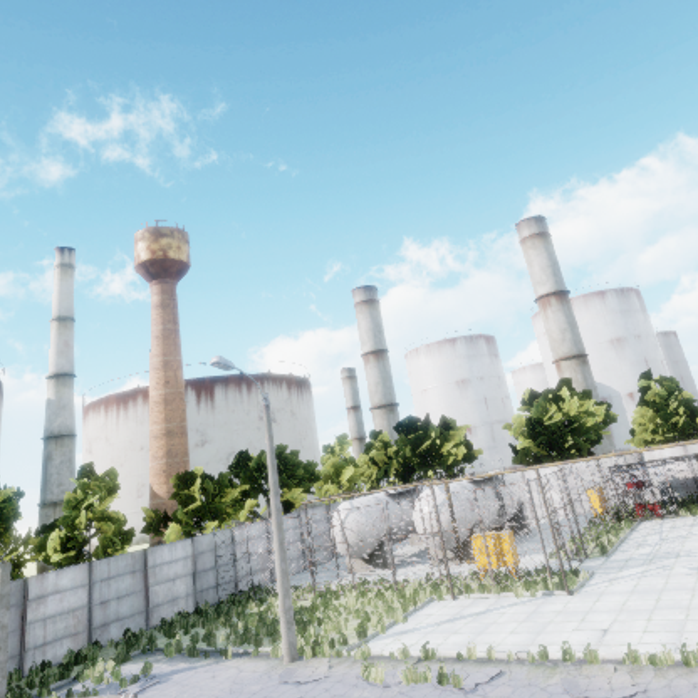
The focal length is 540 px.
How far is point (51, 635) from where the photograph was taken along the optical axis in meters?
26.4

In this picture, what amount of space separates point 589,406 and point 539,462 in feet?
20.9

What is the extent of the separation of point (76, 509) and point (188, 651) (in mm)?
13157

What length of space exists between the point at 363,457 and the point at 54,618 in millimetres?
30292

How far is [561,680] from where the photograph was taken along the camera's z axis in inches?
538

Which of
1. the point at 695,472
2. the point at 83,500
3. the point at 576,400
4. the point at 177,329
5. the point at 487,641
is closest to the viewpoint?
the point at 487,641

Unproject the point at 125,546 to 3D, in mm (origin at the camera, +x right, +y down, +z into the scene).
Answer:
(-12007, 10376, 31935)

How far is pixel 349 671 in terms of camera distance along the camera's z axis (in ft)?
57.9

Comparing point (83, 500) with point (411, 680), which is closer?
point (411, 680)

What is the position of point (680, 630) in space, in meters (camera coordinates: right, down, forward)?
(9.14, 7.55, 15.34)

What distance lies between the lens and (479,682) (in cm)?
1479

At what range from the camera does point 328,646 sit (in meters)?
19.6

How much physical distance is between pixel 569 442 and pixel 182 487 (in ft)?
96.2

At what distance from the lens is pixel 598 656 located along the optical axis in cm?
1446

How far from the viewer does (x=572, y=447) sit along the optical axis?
42.8 meters

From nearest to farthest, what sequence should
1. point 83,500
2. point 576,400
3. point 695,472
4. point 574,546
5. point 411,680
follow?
point 411,680 < point 574,546 < point 83,500 < point 695,472 < point 576,400

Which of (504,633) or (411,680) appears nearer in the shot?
(411,680)

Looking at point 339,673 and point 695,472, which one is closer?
point 339,673

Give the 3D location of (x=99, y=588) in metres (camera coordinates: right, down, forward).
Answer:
(-11.75, 11.11, 28.45)

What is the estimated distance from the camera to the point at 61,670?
23.8 meters

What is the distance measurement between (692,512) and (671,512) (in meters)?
1.21

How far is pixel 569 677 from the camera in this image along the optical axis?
45.9 ft

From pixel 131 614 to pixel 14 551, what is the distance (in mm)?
8359
